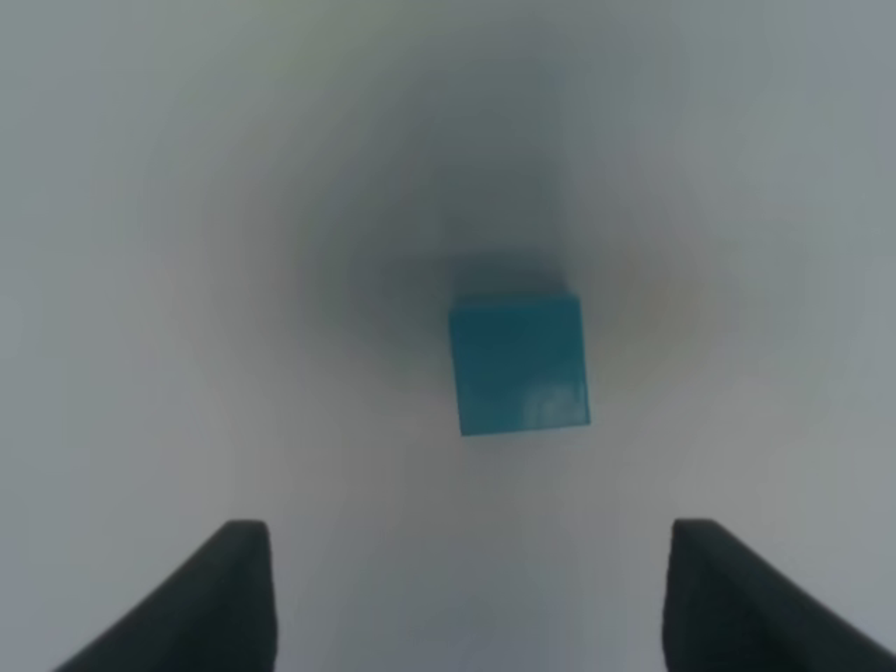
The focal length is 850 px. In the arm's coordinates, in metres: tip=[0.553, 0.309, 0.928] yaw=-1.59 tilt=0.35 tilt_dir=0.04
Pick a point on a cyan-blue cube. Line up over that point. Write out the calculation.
Cyan-blue cube: at (518, 346)
Going straight down, the gripper lands at: (476, 424)
Error right in the image ≈ 0.013 m
Error up in the image ≈ 0.022 m
Image right, in the arm's axes = (cos(yaw), sin(yaw)) = (cos(-1.59), sin(-1.59)) = (-0.019, -1.000)
Image up, in the arm's axes = (-sin(yaw), cos(yaw)) = (1.000, -0.019)
Move = error right × image right + error up × image up = 0.013 × (-0.019, -1.000) + 0.022 × (1.000, -0.019) = (0.022, -0.013) m
New position = tip + move = (0.553, 0.309) + (0.022, -0.013) = (0.575, 0.296) m
Length of the move = √(0.022² + (-0.013)²) = 0.026 m
Lined up to begin with (within 0.02 m)? 0.026 ≥ 0.02, so no
